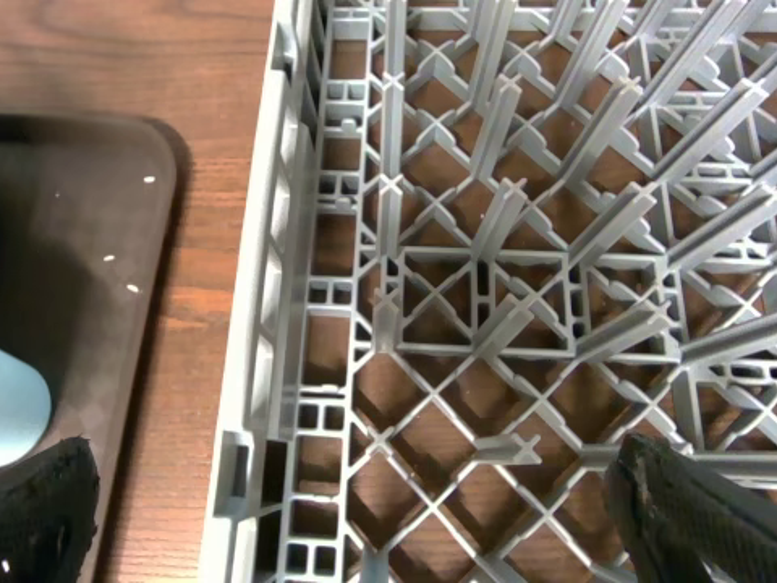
Question: Camera view: the brown tray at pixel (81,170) left or right of the gripper?
Answer: left

Question: How far must you still advance to be level with the brown tray?
Answer: approx. 10.5in

